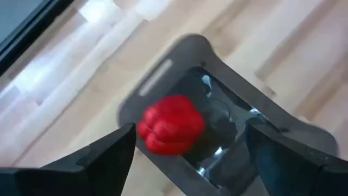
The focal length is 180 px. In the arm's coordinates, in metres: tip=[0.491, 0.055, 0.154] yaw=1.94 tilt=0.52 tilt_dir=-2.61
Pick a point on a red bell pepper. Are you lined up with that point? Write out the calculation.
Red bell pepper: pixel (171, 124)
Spot straight below the gripper: (192, 130)
Gap right in the picture ≈ -0.023 m
Gap up in the picture ≈ 0.006 m
Picture right, in the arm's axes = (cos(yaw), sin(yaw)) = (cos(1.94), sin(1.94)) = (-0.361, 0.933)
Picture up, in the arm's axes = (-sin(yaw), cos(yaw)) = (-0.933, -0.361)
Move = gap right × picture right + gap up × picture up = -0.023 × (-0.361, 0.933) + 0.006 × (-0.933, -0.361) = (0.003, -0.024) m
New position = tip + move = (0.491, 0.055) + (0.003, -0.024) = (0.494, 0.031) m
Length of the move = √(0.003² + (-0.024)²) = 0.024 m
Lined up (within 0.02 m)? 0.024 ≥ 0.02, so no
